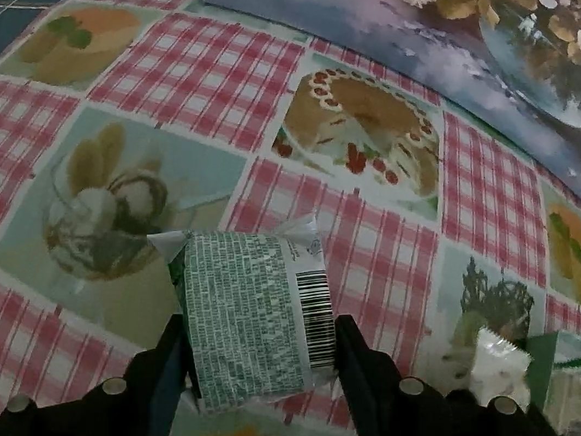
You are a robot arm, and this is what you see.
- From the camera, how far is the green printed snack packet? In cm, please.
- 10.7cm.
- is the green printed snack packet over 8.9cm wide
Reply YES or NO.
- NO.
